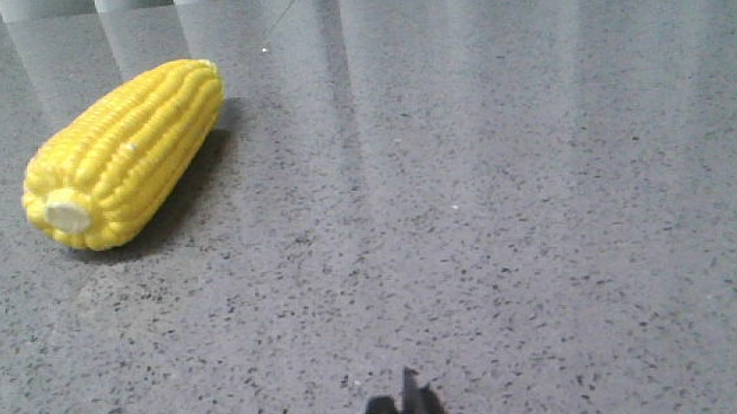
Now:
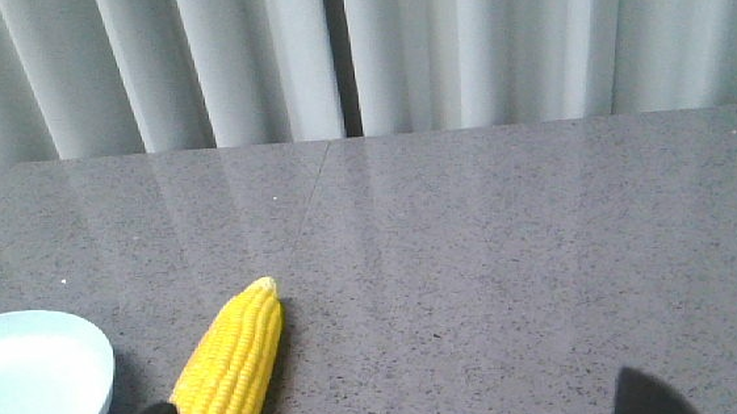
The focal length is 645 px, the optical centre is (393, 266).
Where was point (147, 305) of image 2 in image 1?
[74, 111]
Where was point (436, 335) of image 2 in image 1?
[405, 114]
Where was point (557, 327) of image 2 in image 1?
[547, 100]
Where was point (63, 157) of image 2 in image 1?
[7, 20]
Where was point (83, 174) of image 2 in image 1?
[25, 29]
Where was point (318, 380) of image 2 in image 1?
[262, 153]
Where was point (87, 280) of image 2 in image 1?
[10, 98]
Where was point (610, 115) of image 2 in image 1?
out of view
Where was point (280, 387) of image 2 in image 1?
[216, 160]
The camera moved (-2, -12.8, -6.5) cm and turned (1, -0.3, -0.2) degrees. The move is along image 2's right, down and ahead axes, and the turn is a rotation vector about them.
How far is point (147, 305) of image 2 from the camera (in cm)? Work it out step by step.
Match in image 1: (74, 111)
Lens distortion: small
Without the rotation = (74, 111) rotated by (-1, 0.3, 0.2) degrees = (80, 122)
Parallax in y = 122 - 305 = -183 px
Pixels from centre = 122 - 266 = -144 px
Depth = (focal length * move down - pixels from centre * move ahead) / parallax = (645 * (-12.8) - (-144) * (-6.5)) / (-183) = (-8256 - 936) / (-183) = -9192 / (-183) = 50.2 cm
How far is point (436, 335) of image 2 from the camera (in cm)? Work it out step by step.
Match in image 1: (405, 114)
Lens distortion: small
Without the rotation = (405, 114) rotated by (-1, 0.3, 0.2) degrees = (409, 126)
Parallax in y = 126 - 335 = -209 px
Pixels from centre = 126 - 266 = -140 px
Depth = (focal length * move down - pixels from centre * move ahead) / parallax = (645 * (-12.8) - (-140) * (-6.5)) / (-209) = (-8256 - 910) / (-209) = -9166 / (-209) = 43.9 cm
